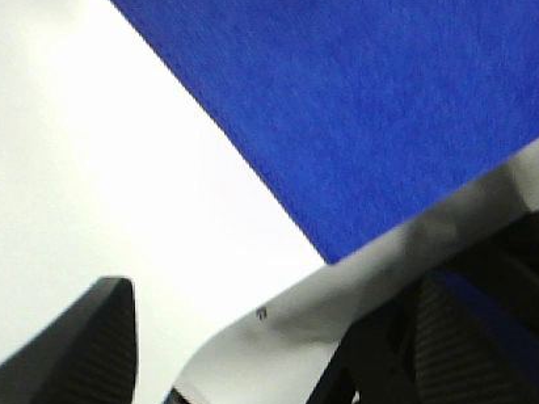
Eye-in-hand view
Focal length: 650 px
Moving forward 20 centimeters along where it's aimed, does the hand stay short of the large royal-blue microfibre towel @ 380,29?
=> no
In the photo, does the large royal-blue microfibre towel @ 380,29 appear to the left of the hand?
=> no
